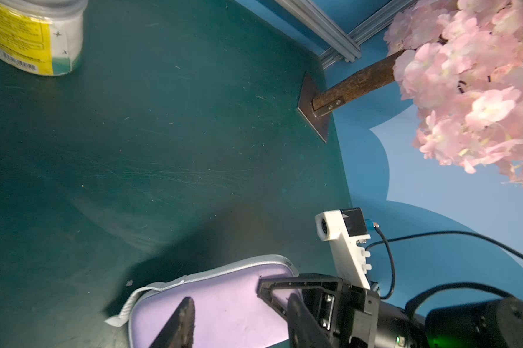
To bring the tool in line with the grey pull strap at (121, 313), nudge it left.
Looking through the wrist camera, the vertical separation between the gripper's forward line and the grey pull strap at (121, 313) is 0.117 meters down.
In this image, the depth of the grey pull strap at (121, 313) is roughly 0.204 meters.
